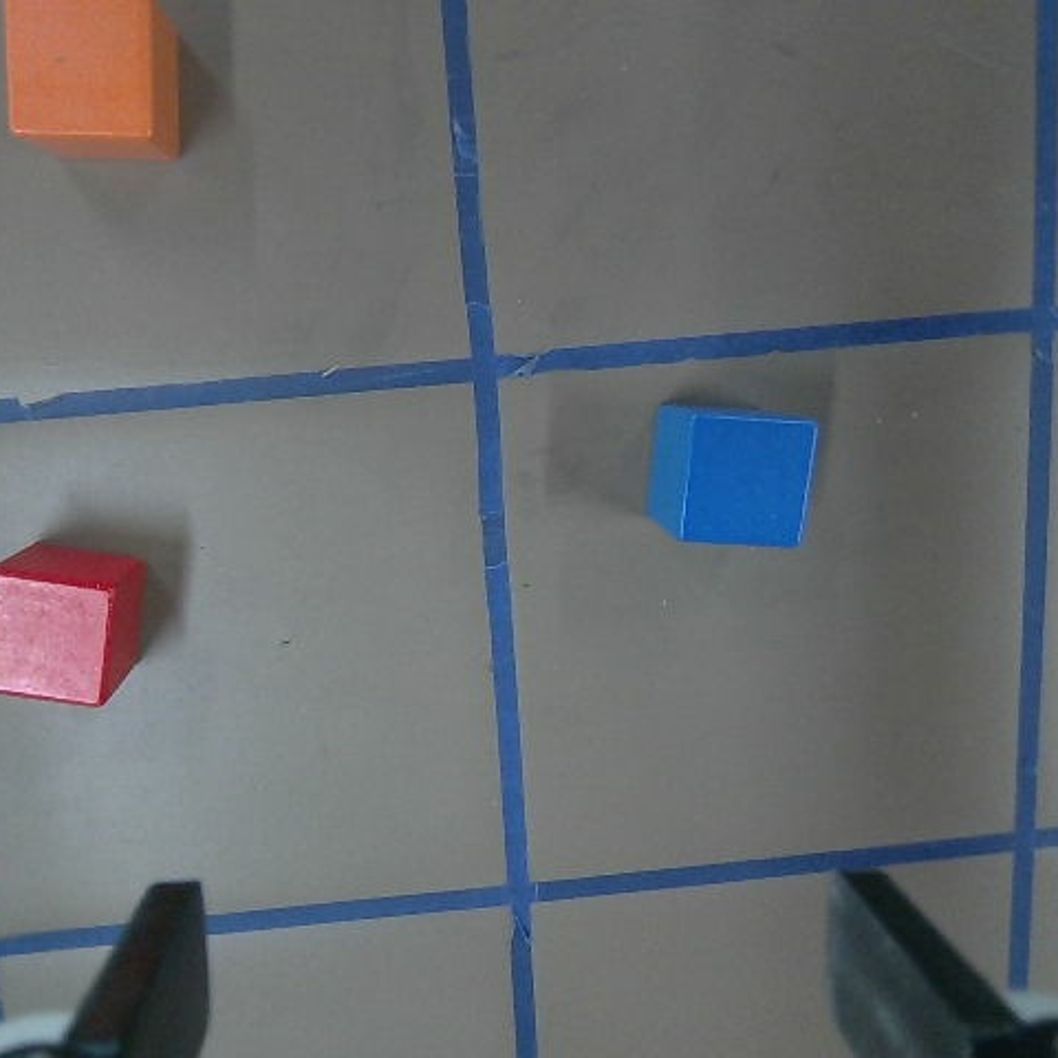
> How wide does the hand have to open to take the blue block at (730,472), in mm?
61 millimetres.
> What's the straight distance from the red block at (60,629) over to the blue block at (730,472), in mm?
258 millimetres.
